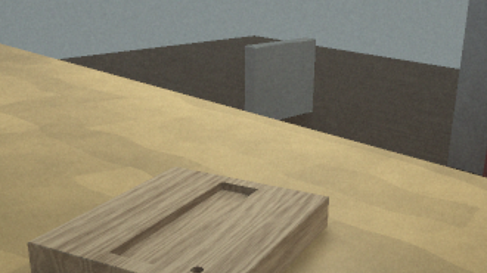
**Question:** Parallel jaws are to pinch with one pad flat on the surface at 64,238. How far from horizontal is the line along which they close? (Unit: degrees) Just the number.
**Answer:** 90

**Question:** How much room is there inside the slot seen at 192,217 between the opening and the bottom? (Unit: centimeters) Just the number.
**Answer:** 0.5

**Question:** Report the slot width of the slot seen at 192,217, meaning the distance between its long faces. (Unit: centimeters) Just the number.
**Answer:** 2.4

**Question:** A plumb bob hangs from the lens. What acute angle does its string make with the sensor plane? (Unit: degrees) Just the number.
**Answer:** 17

